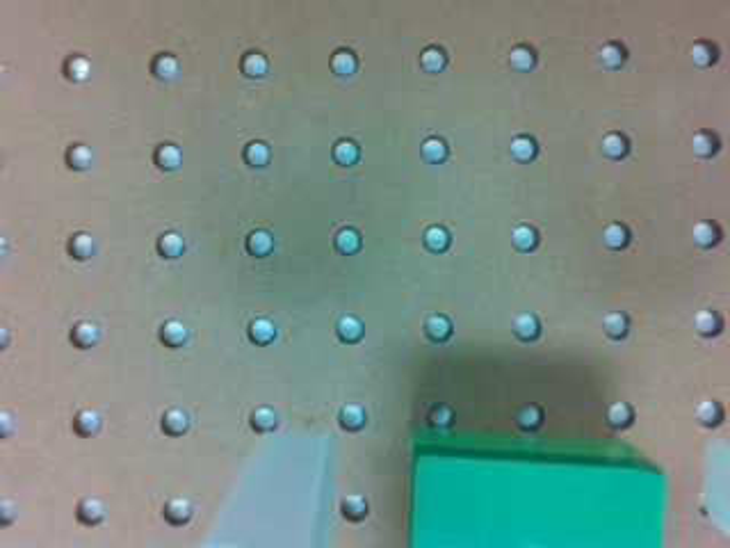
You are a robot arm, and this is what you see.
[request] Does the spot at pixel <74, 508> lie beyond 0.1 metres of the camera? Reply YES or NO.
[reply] YES.
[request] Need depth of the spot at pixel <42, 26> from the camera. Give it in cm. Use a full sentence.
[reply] Along the camera's viewing axis, the spot at pixel <42, 26> is 19.9 centimetres out.
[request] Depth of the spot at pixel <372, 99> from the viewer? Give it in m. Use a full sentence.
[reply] Seen from the camera, the spot at pixel <372, 99> lies at a depth of 0.198 metres.
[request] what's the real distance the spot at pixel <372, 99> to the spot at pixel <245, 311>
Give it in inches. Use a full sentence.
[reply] The segment joining the spot at pixel <372, 99> and the spot at pixel <245, 311> has a length of 2.8 inches.
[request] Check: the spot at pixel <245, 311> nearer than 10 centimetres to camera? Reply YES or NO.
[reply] NO.
